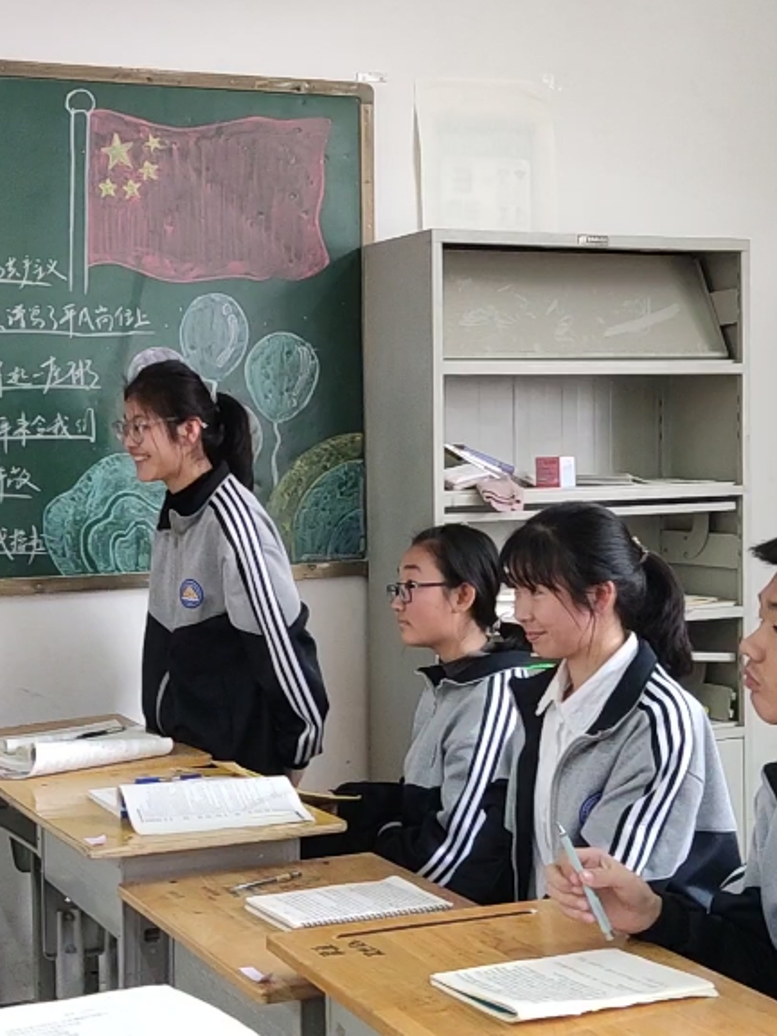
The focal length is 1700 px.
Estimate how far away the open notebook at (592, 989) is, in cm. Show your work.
Opposite edges: (432, 975), (718, 993)
True size ≈ 33.1 cm
Apparent size = √((718 − 432)² + (993 − 975)²) = 287 px
Depth = focal length × true size ÷ apparent size = 1700 × 33.1 ÷ 287 = 196.1 cm
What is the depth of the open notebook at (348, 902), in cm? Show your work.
Opposite edges: (253, 915), (430, 892)
True size ≈ 25.5 cm
Apparent size = √((430 − 253)² + (915 − 892)²) = 178 px
Depth = focal length × true size ÷ apparent size = 1700 × 25.5 ÷ 178 = 243.5 cm
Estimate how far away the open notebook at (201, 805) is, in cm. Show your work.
Opposite edges: (110, 812), (300, 796)
True size ≈ 31.6 cm
Apparent size = √((300 − 110)² + (812 − 796)²) = 191 px
Depth = focal length × true size ÷ apparent size = 1700 × 31.6 ÷ 191 = 281.3 cm
